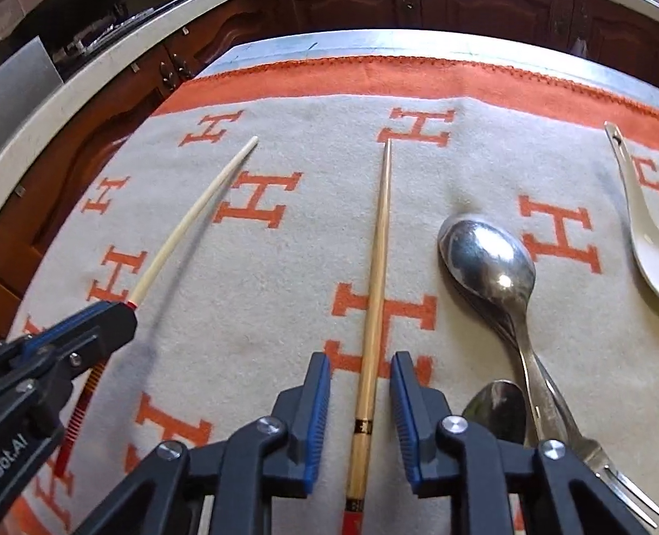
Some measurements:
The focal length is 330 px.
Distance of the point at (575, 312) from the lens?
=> Maybe 4.7 in.
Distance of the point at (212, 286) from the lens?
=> Maybe 6.5 in.
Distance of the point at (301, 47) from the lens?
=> Maybe 13.5 in.
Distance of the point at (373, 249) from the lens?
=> Maybe 6.1 in.
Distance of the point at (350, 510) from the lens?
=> Maybe 3.8 in.
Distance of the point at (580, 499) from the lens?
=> Maybe 1.7 in.
